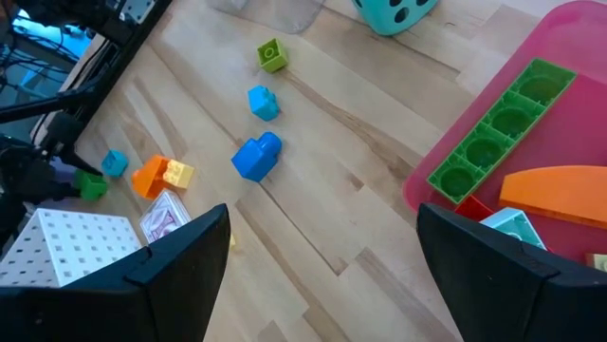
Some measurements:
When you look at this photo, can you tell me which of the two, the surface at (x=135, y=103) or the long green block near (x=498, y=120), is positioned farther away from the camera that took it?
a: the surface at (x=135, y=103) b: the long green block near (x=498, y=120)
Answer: a: the surface at (x=135, y=103)
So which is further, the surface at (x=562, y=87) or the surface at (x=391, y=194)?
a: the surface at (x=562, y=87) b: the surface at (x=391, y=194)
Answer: b: the surface at (x=391, y=194)
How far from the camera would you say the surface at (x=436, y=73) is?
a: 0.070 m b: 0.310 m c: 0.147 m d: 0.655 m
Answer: b: 0.310 m
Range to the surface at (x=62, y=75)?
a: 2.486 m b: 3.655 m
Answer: a: 2.486 m
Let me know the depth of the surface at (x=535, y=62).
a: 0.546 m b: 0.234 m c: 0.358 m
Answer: b: 0.234 m
